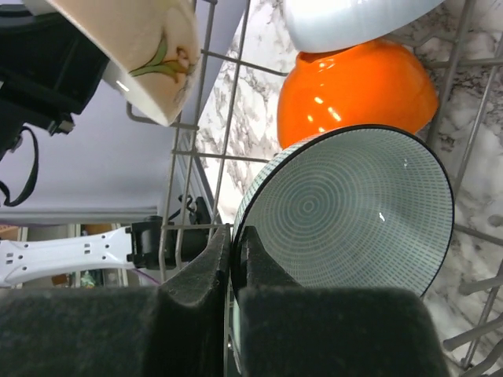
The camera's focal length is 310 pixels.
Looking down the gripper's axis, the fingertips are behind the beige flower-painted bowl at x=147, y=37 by 8 cm.
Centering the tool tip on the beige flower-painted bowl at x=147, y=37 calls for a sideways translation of 5 cm to the left.
